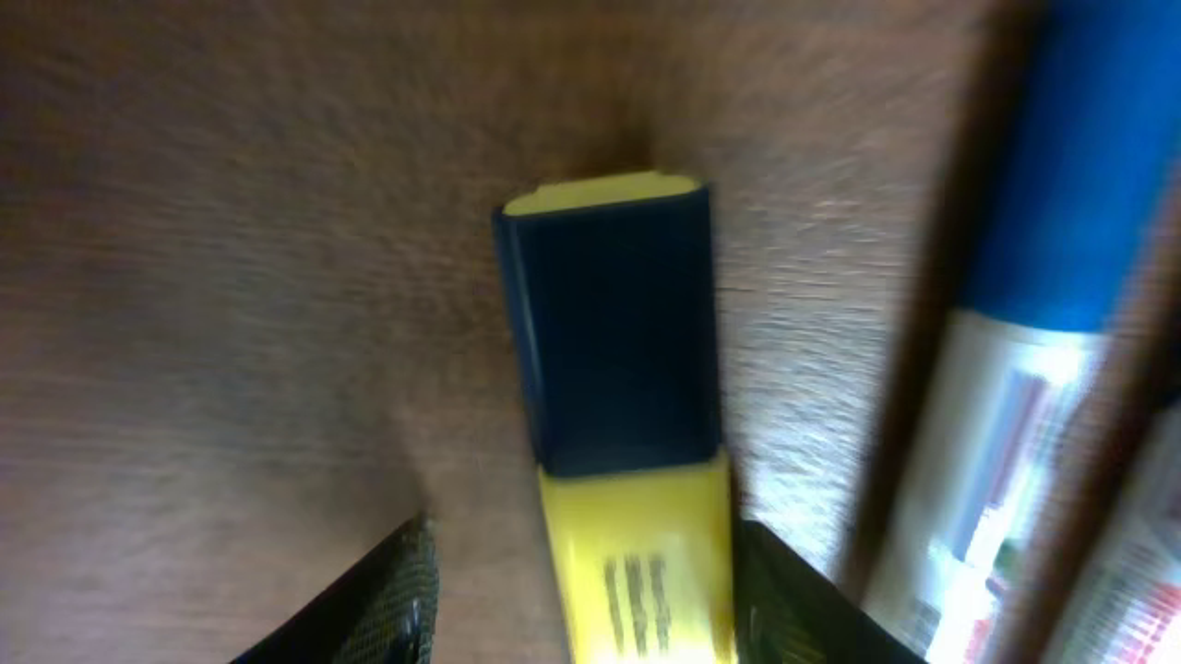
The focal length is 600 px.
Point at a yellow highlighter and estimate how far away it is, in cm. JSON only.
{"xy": [604, 248], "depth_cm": 6.5}
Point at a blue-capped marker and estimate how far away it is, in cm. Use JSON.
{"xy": [1097, 130], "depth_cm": 6.5}
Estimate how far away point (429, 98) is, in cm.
7.6
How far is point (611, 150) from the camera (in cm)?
7.8
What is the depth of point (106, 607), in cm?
10.5
